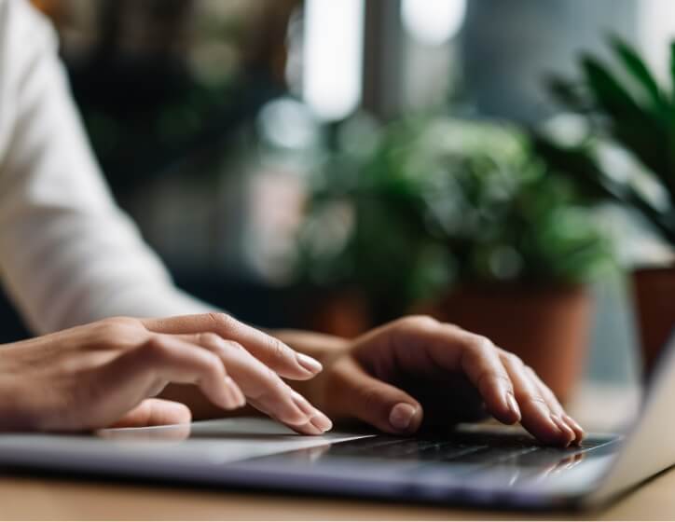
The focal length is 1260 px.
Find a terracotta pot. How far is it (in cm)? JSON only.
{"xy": [529, 326], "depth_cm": 111.7}
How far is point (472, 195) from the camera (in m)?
1.203
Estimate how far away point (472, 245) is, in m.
1.185
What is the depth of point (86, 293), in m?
0.923
